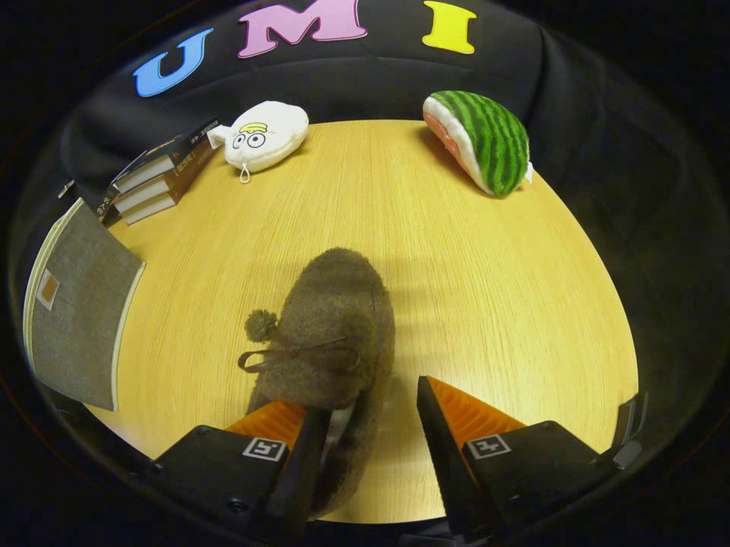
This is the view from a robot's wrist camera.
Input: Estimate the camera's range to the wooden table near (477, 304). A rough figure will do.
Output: 21 centimeters
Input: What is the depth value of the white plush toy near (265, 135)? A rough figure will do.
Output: 33 centimeters
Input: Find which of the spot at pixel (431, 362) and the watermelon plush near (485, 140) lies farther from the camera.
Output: the watermelon plush near (485, 140)
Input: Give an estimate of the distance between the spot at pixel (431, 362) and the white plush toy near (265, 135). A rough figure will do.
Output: 43 centimeters
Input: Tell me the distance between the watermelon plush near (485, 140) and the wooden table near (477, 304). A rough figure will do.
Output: 23 centimeters
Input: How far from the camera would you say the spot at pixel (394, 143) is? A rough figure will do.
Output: 42 centimeters
